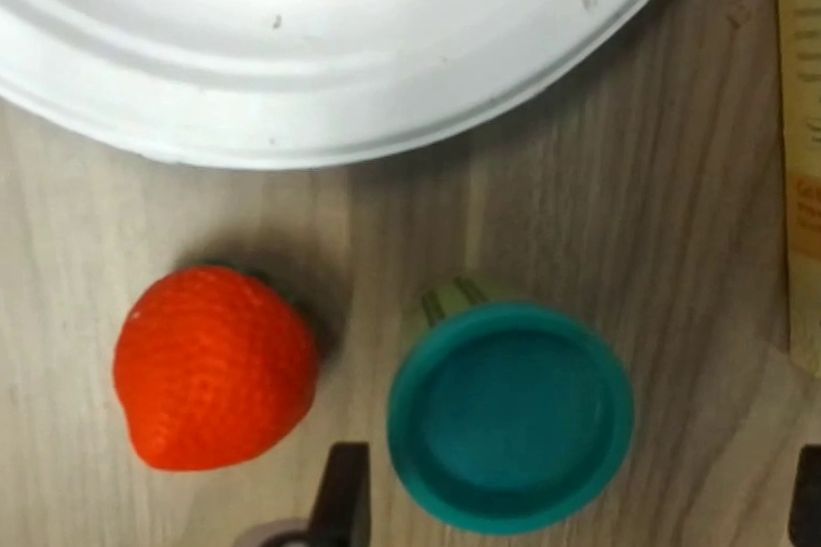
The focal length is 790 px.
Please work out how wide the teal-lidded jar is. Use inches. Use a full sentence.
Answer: The true width of the teal-lidded jar is 2.0in.
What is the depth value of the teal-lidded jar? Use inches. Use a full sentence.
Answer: The depth of the teal-lidded jar is 6.4in.
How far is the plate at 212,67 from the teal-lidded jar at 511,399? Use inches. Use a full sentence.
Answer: The plate at 212,67 and the teal-lidded jar at 511,399 sit about 3.7in from each other.
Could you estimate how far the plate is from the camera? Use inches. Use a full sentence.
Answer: In camera coordinates, the plate has a depth of 6.5in.
